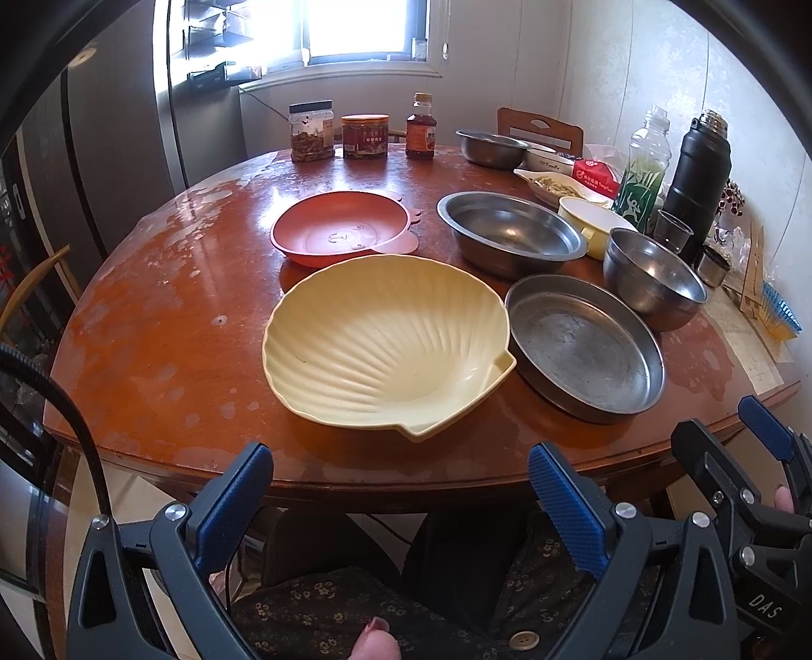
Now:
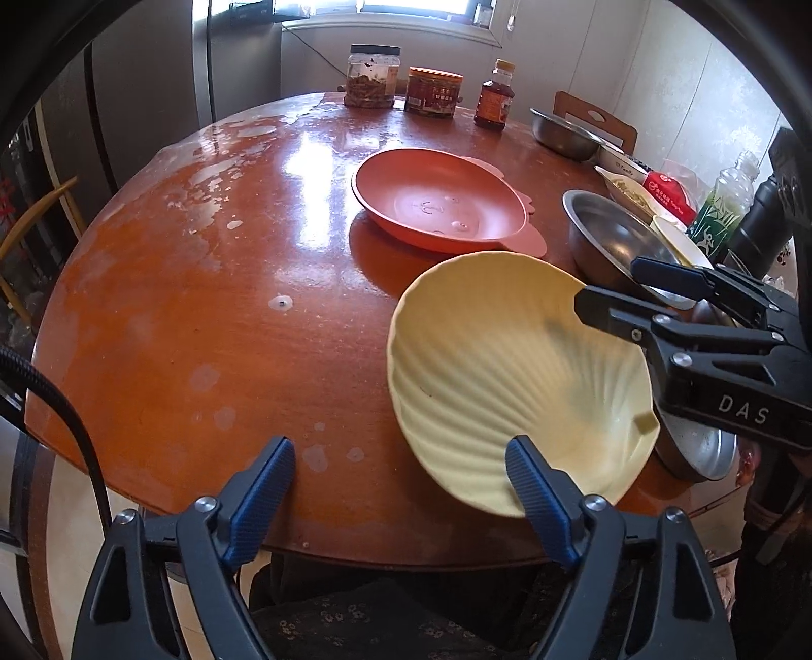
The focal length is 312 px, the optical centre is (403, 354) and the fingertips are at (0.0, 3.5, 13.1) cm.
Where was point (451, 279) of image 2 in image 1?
[323, 282]
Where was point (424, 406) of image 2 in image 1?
[297, 368]
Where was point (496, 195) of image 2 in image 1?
[392, 214]
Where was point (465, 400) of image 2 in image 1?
[331, 363]
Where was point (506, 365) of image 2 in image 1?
[368, 337]
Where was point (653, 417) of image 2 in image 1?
[509, 355]
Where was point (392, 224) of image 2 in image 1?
[298, 255]
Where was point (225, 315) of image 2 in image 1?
[181, 334]
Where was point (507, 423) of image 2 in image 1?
[364, 376]
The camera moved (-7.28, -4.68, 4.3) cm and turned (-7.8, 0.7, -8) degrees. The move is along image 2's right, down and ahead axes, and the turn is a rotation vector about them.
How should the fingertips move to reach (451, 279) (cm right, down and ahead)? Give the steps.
In image 1: (323, 282)
Lens distortion: small
With the camera's turn undone = (323, 282) rotated by (7.8, -0.7, 8) degrees = (330, 224)
Shift in x = 330 - 451 = -121 px
Pixels from centre = 330 - 403 = -73 px
Depth = (focal length × move right - pixels from centre × move ahead) / shift = (312 × (-7.28) - (-73) × 4.3) / (-121) = (-2271.36 - (-313.9)) / (-121) = -1957.46 / (-121) = 16.2 cm
Right of the camera ≈ 2.6 cm
Down from the camera ≈ -4.0 cm
Offset = (right, down, depth) - fingertips = (2.6, -4.0, 16.2) - (0.0, 3.5, 13.1) = (2.6, -7.5, 3.1) cm
Would the fingertips close on that exact spot? no
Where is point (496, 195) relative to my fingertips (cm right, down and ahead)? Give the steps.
In image 1: (392, 214)
Lens distortion: too large to triangulate
Estimated depth ≈ 23.8 cm
Right of the camera ≈ 8.2 cm
Down from the camera ≈ -13.9 cm
Offset = (right, down, depth) - fingertips = (8.2, -13.9, 23.8) - (0.0, 3.5, 13.1) = (8.2, -17.4, 10.7) cm
Would the fingertips close on that exact spot? no
